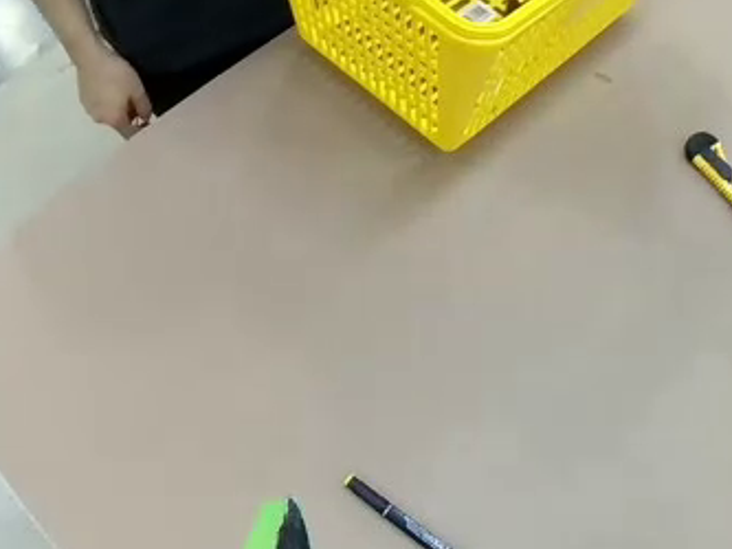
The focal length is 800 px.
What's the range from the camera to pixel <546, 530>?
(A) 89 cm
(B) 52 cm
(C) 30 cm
B
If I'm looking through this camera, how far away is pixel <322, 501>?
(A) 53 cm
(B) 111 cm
A
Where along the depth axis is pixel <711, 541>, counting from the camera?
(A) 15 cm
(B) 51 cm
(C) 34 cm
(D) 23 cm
B
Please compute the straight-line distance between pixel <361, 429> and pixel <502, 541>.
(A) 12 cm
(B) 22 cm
A
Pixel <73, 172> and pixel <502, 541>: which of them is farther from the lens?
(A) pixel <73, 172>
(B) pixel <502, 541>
A
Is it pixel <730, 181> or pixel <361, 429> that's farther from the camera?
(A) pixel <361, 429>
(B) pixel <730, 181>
B
